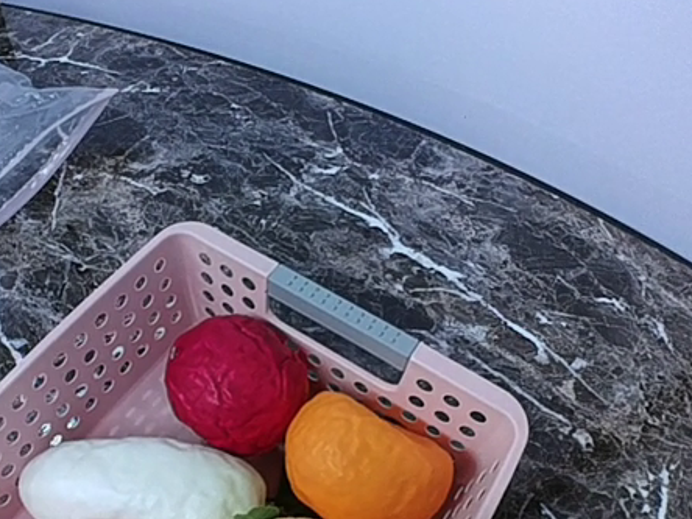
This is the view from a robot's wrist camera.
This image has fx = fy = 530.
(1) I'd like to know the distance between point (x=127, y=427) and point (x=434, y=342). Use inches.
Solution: It's about 8 inches.
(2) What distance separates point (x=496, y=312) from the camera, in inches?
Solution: That's 14 inches.
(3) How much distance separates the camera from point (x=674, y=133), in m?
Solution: Somewhere near 0.40 metres.
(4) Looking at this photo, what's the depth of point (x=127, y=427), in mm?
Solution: About 277 millimetres.
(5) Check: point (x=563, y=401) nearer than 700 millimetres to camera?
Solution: yes
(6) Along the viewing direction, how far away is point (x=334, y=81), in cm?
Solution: 55 centimetres or so.
